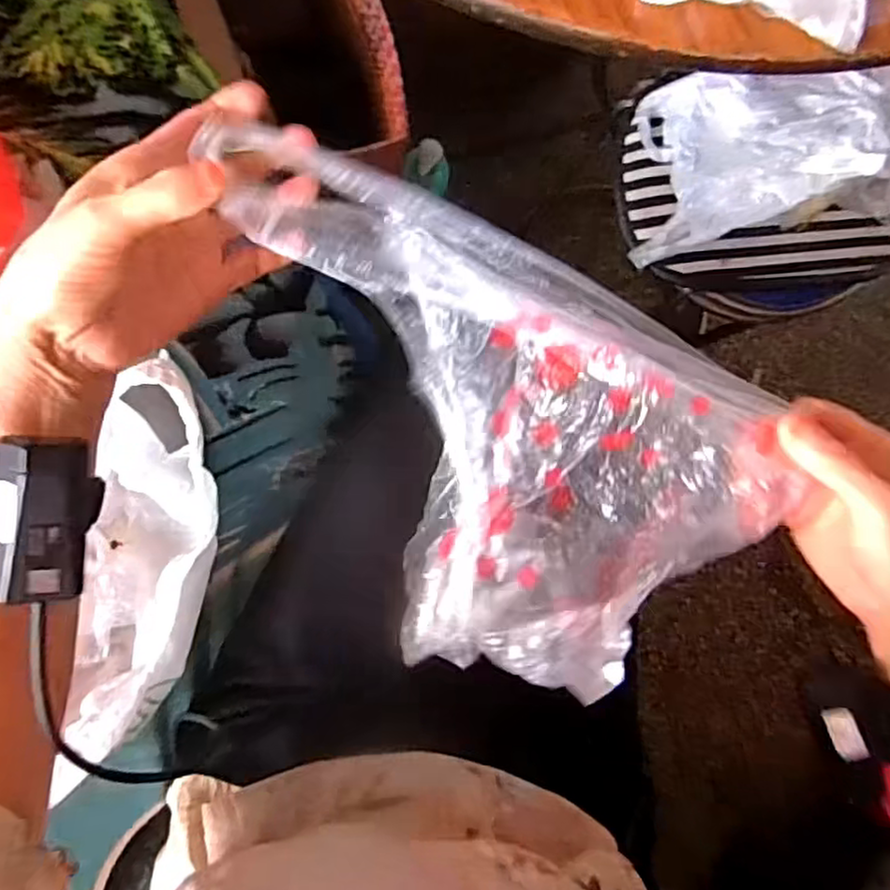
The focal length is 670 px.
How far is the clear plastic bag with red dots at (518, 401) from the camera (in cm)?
34.7
